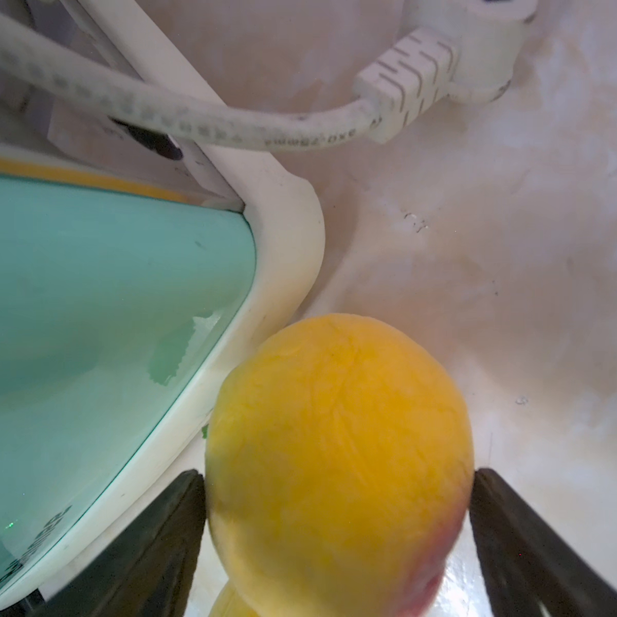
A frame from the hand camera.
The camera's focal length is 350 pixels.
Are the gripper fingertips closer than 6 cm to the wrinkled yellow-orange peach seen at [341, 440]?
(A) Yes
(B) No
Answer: A
